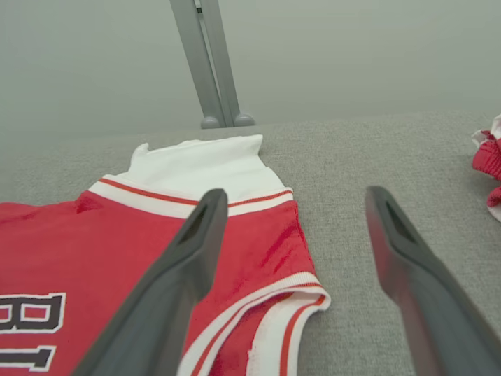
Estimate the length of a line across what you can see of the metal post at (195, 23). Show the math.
Physical size ≈ 7.8 cm
Endpoints: (178, 28), (220, 16)
Size in pixels = √((220 − 178)² + (28 − 16)²) = 44 px
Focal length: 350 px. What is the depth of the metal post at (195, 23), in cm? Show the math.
Depth = focal length × physical size / size in pixels = 350 × 7.8 / 44 = 62.0 cm
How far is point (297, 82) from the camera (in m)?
0.637
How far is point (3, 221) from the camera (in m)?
0.265
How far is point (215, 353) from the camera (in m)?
0.159
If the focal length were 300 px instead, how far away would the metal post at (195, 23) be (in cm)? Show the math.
Depth = focal length × physical size / size in pixels = 300 × 7.8 / 44 = 53.2 cm
